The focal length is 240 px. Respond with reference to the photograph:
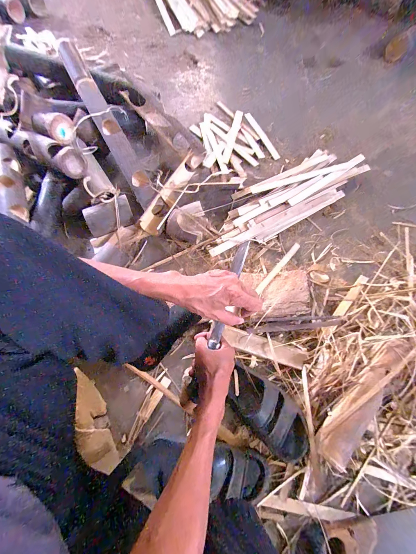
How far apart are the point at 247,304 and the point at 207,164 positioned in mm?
621

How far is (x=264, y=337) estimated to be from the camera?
585 millimetres

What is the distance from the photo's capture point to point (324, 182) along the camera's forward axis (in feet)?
2.44

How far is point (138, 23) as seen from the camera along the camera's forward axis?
145.9 centimetres

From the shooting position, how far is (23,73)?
89.0cm

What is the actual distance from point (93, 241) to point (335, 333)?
0.70 m

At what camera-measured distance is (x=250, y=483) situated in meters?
0.50

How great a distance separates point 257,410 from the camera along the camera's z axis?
0.56m

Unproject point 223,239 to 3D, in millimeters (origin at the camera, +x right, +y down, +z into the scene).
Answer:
(44, -108, 690)

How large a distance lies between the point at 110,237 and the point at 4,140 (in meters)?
0.47

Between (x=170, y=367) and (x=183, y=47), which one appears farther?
(x=183, y=47)

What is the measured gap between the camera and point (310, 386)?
1.804 feet

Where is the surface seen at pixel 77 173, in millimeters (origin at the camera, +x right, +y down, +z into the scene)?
(-371, -294, 681)

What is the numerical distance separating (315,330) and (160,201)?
0.56 metres

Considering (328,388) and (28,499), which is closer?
(28,499)

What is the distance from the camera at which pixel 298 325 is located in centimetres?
59.9

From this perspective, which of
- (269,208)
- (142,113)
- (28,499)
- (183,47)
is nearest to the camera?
(28,499)

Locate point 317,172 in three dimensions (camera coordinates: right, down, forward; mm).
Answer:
(345, -331, 754)

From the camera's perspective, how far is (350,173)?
0.77m

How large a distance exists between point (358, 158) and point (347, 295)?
0.47 metres

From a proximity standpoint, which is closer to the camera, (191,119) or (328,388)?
(328,388)

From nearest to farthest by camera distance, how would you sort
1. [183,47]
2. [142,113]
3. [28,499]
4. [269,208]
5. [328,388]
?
1. [28,499]
2. [328,388]
3. [269,208]
4. [142,113]
5. [183,47]

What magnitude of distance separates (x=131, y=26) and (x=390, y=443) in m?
2.38
